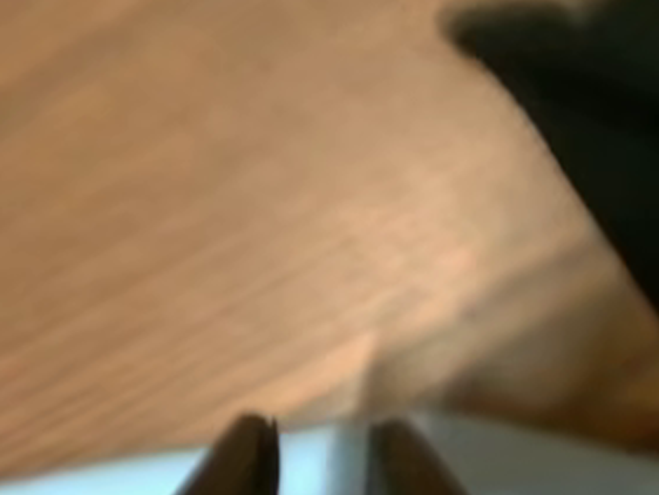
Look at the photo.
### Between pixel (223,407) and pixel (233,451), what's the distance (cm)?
6.3

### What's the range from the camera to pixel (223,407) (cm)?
14.4

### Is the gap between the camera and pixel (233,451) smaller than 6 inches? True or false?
true

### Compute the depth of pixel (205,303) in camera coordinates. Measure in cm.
14.7

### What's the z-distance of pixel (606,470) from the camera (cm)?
12.5

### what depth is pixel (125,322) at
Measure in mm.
151

